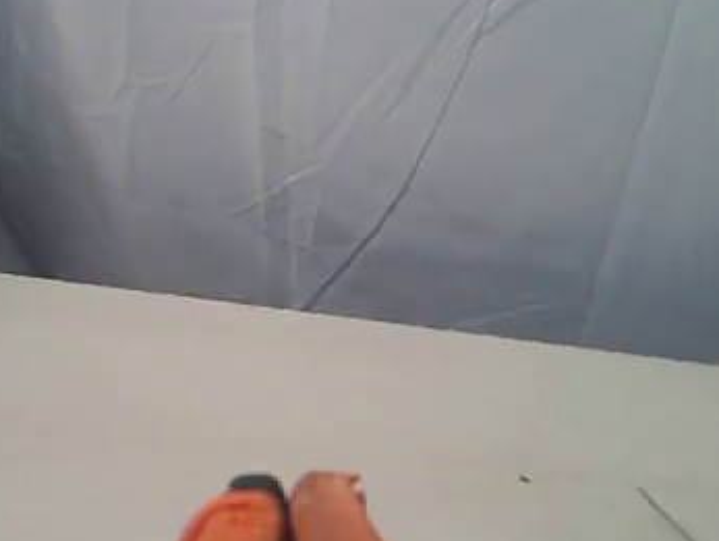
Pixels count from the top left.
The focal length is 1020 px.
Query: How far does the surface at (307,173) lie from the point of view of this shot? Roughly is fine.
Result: Roughly 840 mm.
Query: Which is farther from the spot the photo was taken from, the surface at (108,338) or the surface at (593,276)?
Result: The surface at (593,276).
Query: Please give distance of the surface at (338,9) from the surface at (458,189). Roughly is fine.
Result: Roughly 181 mm.
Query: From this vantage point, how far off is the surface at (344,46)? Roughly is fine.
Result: Roughly 794 mm.
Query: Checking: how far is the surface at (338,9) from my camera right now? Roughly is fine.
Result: Roughly 780 mm.
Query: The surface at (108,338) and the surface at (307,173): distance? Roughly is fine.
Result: Roughly 267 mm.
